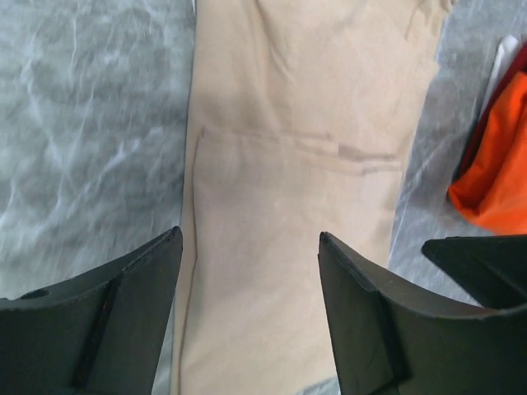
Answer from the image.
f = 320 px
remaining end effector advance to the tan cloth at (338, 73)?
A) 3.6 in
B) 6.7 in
B
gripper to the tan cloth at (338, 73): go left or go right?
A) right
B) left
A
